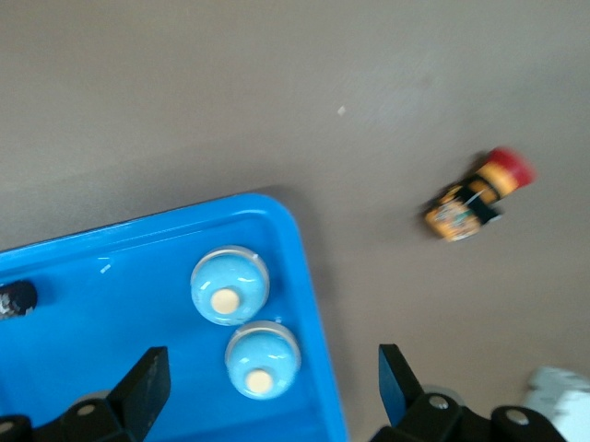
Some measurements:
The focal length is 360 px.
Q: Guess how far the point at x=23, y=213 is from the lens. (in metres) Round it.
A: 0.29 metres.
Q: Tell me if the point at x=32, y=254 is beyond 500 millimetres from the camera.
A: No.
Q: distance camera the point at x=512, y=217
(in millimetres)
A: 301 millimetres.
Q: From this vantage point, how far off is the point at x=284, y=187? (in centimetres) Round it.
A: 29 centimetres.
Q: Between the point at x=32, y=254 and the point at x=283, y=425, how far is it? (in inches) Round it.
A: 10 inches.
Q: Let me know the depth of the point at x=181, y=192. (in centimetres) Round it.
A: 29 centimetres.
